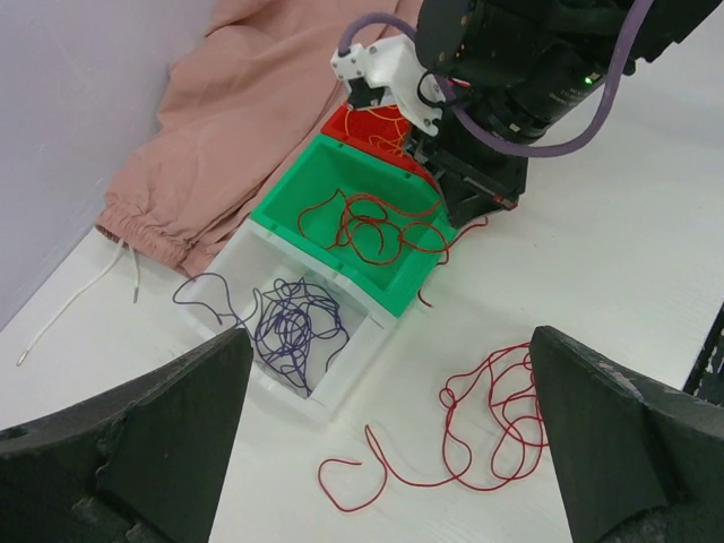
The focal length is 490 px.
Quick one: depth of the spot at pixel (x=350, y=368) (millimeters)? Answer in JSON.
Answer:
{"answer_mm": 453}
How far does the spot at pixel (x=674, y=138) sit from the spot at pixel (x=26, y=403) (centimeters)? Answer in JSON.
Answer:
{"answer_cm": 78.5}
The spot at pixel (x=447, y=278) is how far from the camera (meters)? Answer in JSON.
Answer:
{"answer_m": 0.502}
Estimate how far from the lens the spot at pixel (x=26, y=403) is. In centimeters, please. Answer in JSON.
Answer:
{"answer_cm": 59.1}
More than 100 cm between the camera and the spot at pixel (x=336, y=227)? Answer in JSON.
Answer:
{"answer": false}
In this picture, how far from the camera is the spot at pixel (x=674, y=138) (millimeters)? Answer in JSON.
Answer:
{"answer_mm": 493}
